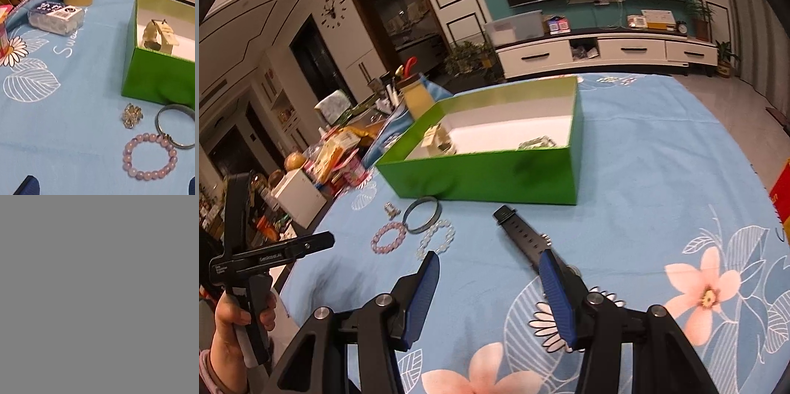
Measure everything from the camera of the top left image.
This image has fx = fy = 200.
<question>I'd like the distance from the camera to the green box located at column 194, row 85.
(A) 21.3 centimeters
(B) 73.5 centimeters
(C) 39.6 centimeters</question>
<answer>A</answer>
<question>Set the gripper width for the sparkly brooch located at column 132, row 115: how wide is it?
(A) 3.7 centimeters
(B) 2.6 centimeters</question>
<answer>B</answer>
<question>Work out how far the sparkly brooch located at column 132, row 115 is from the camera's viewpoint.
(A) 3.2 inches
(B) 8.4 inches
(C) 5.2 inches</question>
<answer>B</answer>
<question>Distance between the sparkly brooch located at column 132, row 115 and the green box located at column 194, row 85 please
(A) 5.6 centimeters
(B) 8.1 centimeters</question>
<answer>B</answer>
